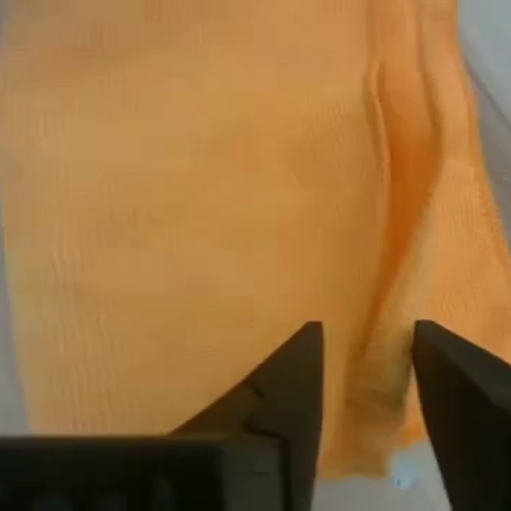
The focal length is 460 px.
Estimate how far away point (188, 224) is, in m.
0.151
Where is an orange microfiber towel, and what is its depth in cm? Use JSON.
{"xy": [242, 176], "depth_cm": 15.9}
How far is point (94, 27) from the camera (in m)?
0.154
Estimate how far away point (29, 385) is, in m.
0.130
